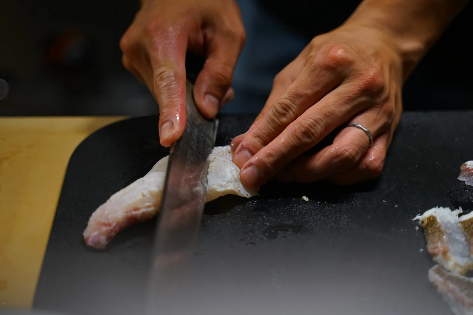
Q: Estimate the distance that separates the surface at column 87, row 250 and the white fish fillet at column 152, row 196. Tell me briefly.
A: Close to 0.059 meters.
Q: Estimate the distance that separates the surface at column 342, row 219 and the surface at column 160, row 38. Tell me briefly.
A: Close to 0.204 meters.
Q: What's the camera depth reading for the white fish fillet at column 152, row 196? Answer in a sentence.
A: That's 0.373 meters.
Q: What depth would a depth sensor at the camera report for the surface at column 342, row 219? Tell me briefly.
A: Looks like 0.389 meters.
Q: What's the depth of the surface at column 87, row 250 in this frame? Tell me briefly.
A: Estimated at 0.366 meters.
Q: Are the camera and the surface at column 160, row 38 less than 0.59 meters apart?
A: Yes.
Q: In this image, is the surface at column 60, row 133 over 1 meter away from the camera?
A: No.
